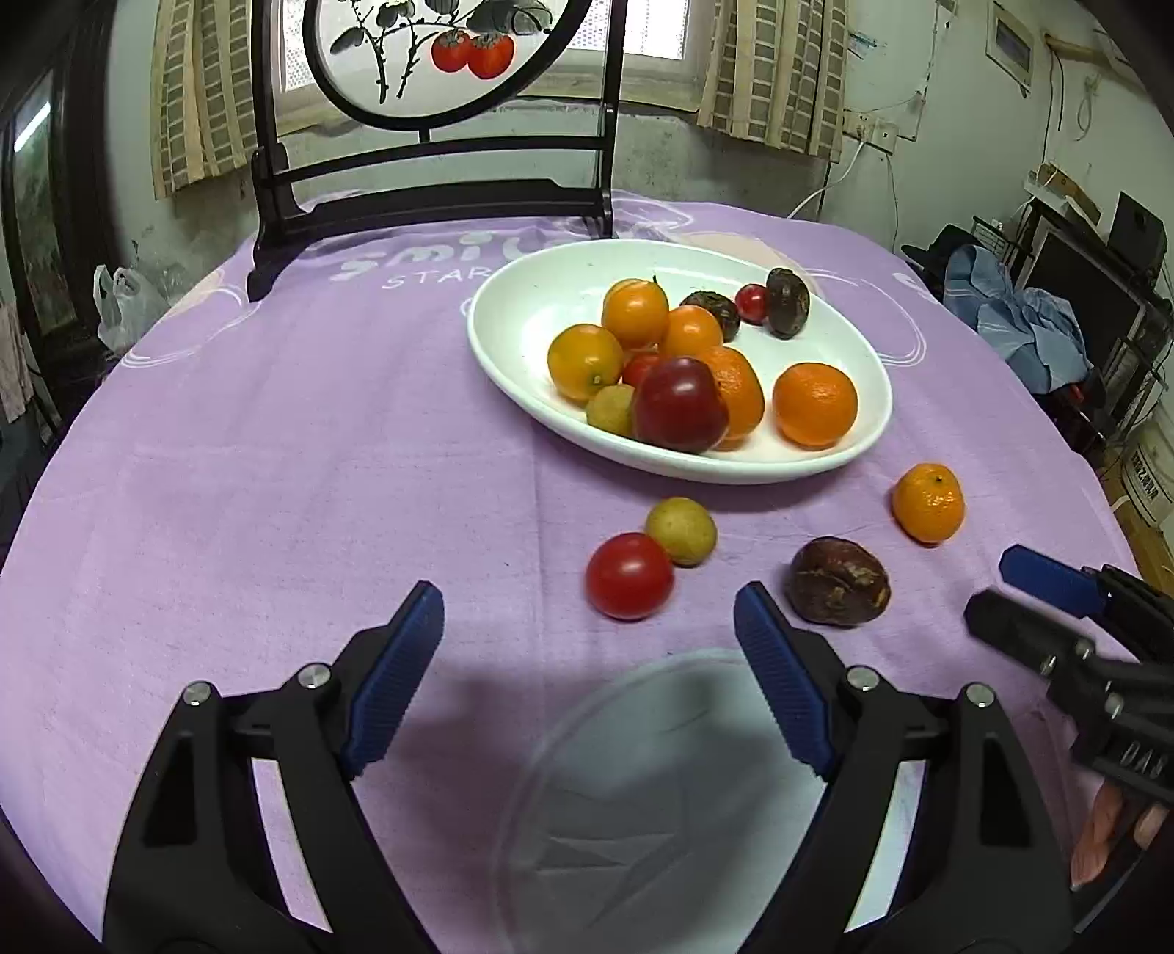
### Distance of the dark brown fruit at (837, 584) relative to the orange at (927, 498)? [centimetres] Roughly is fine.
9 centimetres

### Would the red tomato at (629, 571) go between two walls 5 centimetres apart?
yes

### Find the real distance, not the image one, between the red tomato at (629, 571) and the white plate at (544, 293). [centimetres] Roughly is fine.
22 centimetres

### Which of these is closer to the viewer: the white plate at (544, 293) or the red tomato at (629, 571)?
the red tomato

